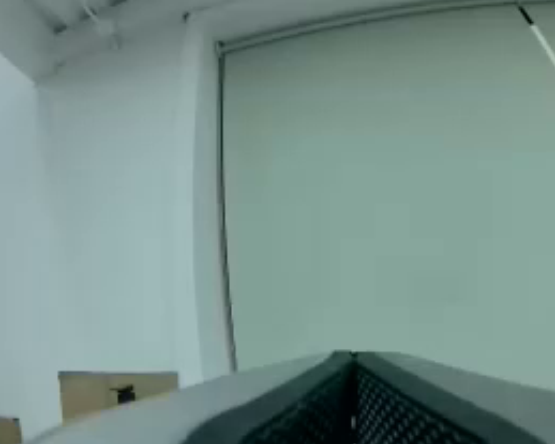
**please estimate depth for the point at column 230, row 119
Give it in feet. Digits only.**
5.1

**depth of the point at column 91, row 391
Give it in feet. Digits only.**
3.7

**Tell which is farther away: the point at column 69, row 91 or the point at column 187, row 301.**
point at column 69, row 91

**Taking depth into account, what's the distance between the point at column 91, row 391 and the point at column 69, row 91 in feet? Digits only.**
5.1

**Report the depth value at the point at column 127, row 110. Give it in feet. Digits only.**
4.9

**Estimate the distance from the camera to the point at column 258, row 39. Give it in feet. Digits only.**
5.4

